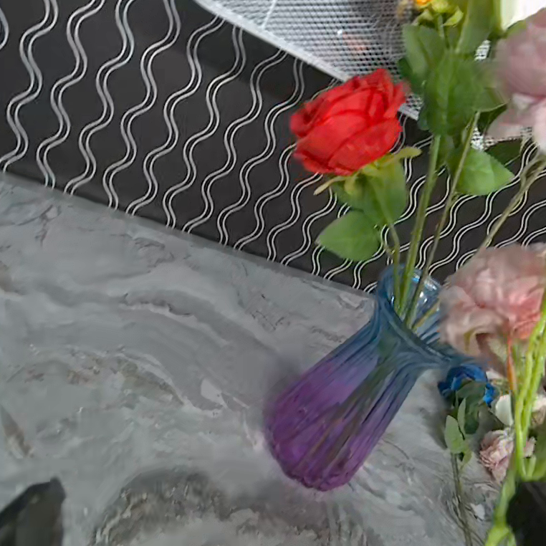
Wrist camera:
If you pan a magnifier upward starting at the photo's bottom edge, which of the orange-red rose @ (347, 127) or the purple vase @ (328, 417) does it pass over first? Answer: The purple vase.
Sorting objects by depth in ascending order, with depth measured from the camera, which comes first, the orange-red rose @ (347, 127) or the purple vase? Answer: The orange-red rose.
Moving the orange-red rose @ (347, 127) and the purple vase only sideways so that one eclipses the other as seen from the camera, which gets eclipsed, the purple vase or the orange-red rose @ (347, 127)? Answer: The purple vase.
